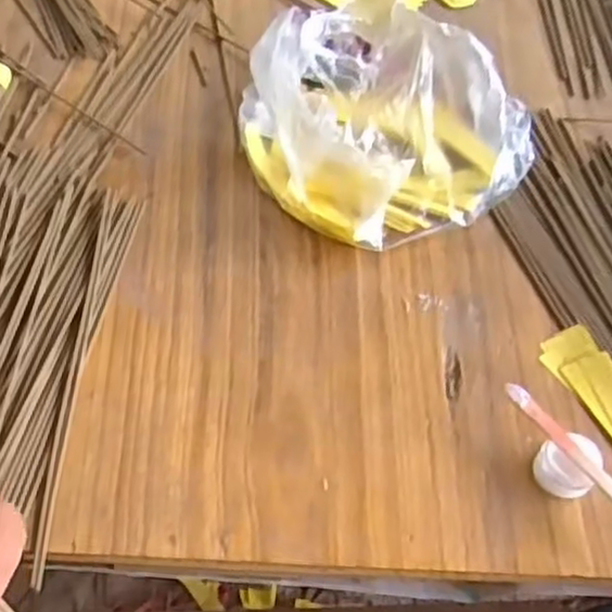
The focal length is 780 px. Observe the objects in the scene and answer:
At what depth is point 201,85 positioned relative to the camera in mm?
724

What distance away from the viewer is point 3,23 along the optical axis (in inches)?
30.06

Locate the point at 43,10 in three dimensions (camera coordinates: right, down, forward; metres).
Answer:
(-0.258, -0.288, 0.779)

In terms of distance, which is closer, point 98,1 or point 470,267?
point 470,267

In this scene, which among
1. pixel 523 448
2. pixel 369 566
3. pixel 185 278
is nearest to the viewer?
pixel 369 566

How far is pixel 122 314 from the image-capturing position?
55.6 cm

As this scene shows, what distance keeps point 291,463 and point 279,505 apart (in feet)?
0.10

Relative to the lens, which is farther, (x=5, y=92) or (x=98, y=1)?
(x=98, y=1)

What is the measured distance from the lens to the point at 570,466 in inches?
19.29

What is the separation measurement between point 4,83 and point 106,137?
0.11m

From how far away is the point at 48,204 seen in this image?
60.5 cm

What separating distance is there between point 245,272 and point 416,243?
5.37 inches

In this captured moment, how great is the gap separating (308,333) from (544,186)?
9.70 inches

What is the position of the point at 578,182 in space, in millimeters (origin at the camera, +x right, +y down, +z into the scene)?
(223, -99, 678)

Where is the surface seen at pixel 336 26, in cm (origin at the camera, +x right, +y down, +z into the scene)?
(2.5, -23.8, 70.5)

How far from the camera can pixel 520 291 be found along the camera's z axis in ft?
1.97

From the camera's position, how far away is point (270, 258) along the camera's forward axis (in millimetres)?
603

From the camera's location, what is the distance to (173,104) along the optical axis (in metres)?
0.70

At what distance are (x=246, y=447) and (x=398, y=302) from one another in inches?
6.53

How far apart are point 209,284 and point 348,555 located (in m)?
0.23

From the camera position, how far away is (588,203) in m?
0.66

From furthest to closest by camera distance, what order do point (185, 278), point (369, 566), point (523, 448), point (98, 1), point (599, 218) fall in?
point (98, 1)
point (599, 218)
point (185, 278)
point (523, 448)
point (369, 566)
